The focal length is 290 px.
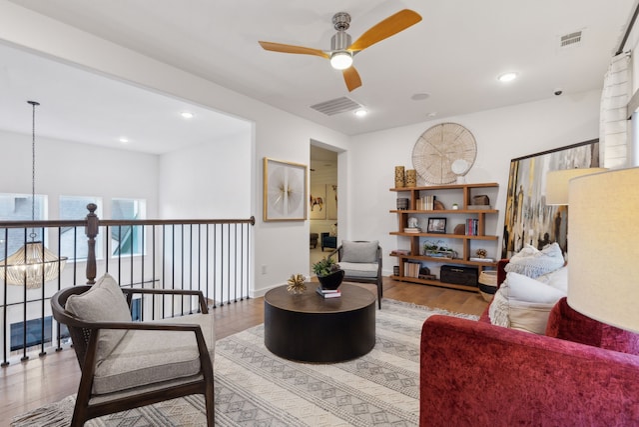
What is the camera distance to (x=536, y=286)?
150cm

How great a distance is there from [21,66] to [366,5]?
347 centimetres

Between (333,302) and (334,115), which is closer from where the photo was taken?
(333,302)

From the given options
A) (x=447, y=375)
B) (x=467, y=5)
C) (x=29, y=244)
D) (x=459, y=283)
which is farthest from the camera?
(x=459, y=283)

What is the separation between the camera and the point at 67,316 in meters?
1.25

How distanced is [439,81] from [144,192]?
6.61m

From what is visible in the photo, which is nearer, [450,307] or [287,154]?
[450,307]

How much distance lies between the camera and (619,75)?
2631 millimetres

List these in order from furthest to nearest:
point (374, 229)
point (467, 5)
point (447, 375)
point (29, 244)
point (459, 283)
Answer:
point (374, 229) > point (459, 283) > point (29, 244) > point (467, 5) > point (447, 375)

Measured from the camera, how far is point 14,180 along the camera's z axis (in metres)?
5.10

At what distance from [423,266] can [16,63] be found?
570 centimetres

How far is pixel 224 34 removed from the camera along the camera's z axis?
8.37 feet

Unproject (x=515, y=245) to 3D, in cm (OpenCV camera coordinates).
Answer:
(259, 42, 386)

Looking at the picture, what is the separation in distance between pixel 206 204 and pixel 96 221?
3502 millimetres

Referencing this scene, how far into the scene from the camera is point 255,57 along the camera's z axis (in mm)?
2916

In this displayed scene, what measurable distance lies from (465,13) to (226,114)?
108 inches

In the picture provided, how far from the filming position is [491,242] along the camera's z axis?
4.38 m

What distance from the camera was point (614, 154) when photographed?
2.68 meters

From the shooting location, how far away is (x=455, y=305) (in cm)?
361

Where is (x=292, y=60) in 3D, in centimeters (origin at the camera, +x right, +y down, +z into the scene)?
(-28, -154, 295)

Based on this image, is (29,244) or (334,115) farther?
(334,115)

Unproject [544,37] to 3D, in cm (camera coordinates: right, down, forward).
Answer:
(199, -156, 259)

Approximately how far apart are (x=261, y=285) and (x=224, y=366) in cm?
191
